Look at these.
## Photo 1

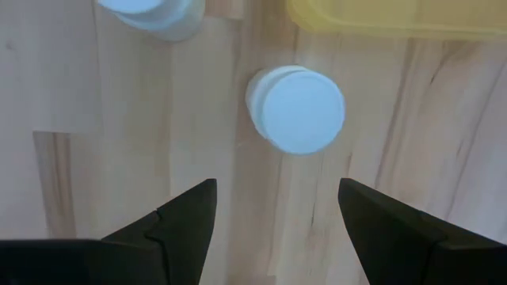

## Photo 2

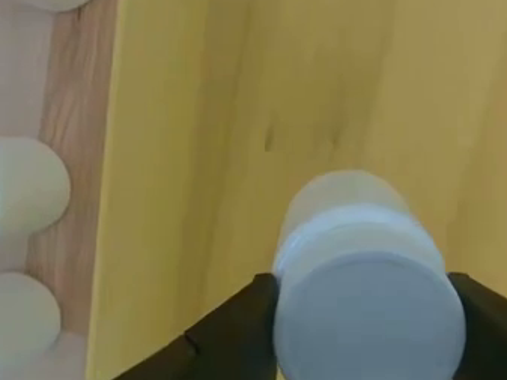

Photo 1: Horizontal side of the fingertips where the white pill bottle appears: left
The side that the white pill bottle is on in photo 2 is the right.
